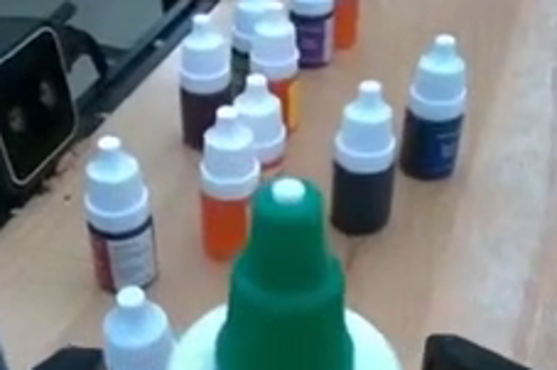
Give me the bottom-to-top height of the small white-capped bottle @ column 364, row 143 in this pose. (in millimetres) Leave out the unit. 44
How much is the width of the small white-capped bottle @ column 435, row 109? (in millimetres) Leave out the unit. 19
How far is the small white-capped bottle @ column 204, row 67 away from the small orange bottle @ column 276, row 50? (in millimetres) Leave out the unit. 27
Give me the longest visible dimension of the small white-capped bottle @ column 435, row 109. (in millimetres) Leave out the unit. 49
